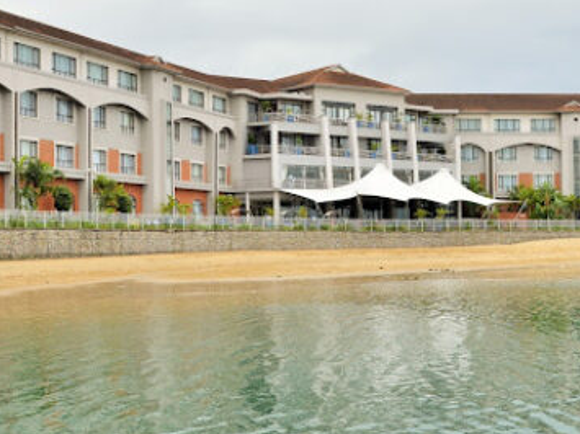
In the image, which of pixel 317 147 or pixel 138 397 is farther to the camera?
pixel 317 147

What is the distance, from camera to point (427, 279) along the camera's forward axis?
33.2m

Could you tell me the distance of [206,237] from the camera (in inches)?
1850

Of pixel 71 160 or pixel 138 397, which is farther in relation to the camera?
pixel 71 160

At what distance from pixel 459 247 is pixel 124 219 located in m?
20.9

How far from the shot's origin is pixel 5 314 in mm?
22605

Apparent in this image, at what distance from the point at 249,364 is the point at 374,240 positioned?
38.5 meters

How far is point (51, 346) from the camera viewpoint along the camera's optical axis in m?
16.8

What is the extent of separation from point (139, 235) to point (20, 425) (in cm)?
3347

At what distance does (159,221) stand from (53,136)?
10.7 m

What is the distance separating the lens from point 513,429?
32.9 ft

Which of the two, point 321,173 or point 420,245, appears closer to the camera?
point 420,245

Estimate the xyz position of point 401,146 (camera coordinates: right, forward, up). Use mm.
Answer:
(9315, 72865, 5950)

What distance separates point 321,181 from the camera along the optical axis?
65.1 metres

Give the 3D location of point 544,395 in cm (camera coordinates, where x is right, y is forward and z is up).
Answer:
(347, 1170, -244)

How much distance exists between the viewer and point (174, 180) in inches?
2372

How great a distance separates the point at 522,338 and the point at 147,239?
30.0 m

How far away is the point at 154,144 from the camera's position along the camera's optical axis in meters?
57.8

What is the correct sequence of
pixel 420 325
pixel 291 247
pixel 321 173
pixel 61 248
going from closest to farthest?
pixel 420 325, pixel 61 248, pixel 291 247, pixel 321 173

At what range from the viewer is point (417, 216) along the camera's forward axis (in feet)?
197

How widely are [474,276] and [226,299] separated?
1292cm

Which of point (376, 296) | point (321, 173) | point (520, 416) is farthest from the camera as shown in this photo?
point (321, 173)

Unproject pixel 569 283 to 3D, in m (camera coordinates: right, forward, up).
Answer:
(9.94, 30.52, -2.36)
